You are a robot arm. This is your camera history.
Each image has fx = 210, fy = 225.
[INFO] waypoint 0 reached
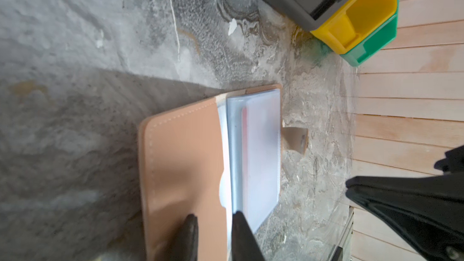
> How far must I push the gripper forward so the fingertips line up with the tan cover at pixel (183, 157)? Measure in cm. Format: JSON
{"estimate_cm": 1.5}
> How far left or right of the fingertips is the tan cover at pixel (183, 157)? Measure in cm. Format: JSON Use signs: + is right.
{"right_cm": -1.3}
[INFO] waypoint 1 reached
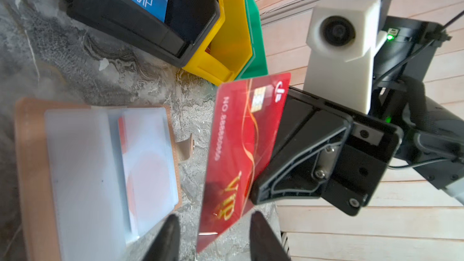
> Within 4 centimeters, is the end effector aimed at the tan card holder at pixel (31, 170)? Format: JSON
{"estimate": false}
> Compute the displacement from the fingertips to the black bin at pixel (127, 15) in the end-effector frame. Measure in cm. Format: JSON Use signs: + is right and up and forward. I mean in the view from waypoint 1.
{"right_cm": -6.2, "up_cm": 7.1, "forward_cm": 10.8}
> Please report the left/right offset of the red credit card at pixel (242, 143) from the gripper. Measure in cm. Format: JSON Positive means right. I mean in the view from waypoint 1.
{"right_cm": 1.4}
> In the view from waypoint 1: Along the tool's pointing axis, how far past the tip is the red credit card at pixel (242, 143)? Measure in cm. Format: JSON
{"estimate_cm": 2.1}
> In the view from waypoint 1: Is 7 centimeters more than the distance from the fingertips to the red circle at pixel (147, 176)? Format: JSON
{"estimate": false}
